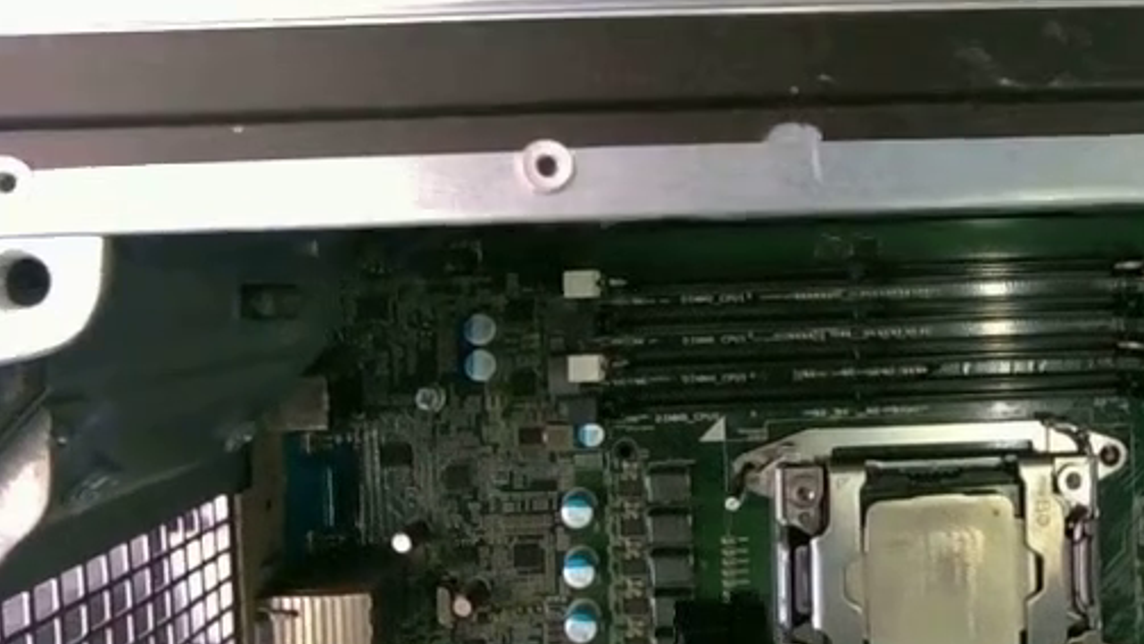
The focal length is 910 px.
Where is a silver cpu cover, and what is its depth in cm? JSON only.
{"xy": [933, 545], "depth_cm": 22.6}
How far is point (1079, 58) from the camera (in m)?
0.083
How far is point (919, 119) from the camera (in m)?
0.084
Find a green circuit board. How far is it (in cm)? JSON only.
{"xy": [644, 351], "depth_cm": 22.9}
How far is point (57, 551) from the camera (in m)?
0.134
